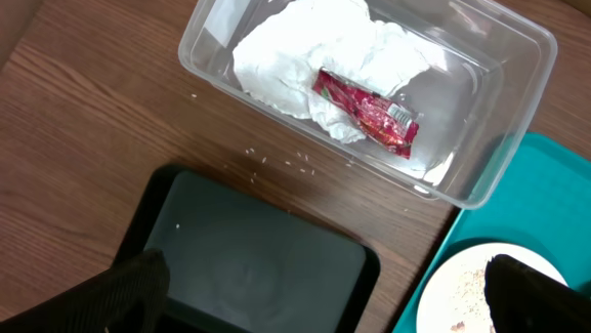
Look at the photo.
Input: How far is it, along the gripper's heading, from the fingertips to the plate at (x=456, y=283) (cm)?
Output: roughly 21.3 centimetres
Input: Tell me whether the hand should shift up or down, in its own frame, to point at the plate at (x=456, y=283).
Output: down
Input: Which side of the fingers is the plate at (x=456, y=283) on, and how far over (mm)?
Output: right 150 millimetres
